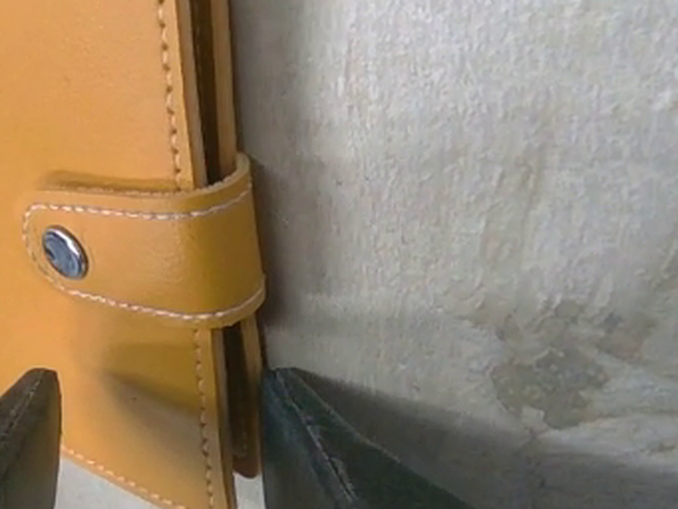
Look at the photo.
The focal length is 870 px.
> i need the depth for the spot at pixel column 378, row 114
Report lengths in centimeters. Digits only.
12.2
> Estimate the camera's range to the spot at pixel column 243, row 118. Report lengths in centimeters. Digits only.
13.6
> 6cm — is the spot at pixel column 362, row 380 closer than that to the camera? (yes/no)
no
